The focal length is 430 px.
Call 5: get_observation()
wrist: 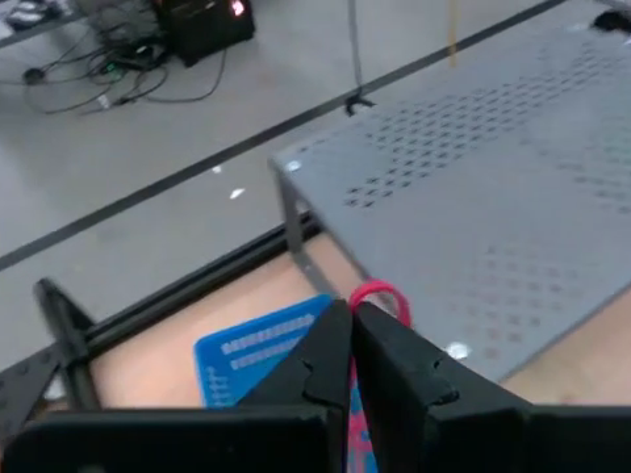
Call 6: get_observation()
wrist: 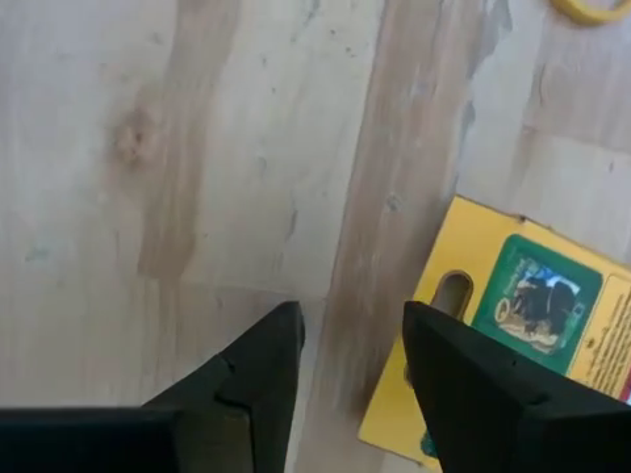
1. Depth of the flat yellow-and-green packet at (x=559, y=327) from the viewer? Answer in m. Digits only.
0.11
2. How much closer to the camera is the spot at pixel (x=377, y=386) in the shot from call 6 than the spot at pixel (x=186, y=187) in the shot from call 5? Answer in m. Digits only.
1.60
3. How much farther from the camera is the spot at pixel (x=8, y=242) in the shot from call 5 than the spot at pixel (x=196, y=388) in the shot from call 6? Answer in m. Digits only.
1.55
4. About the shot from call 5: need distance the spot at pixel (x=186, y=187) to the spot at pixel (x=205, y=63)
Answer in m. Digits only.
0.90
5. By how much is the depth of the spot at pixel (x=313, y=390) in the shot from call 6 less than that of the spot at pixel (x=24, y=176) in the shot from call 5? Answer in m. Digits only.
1.74
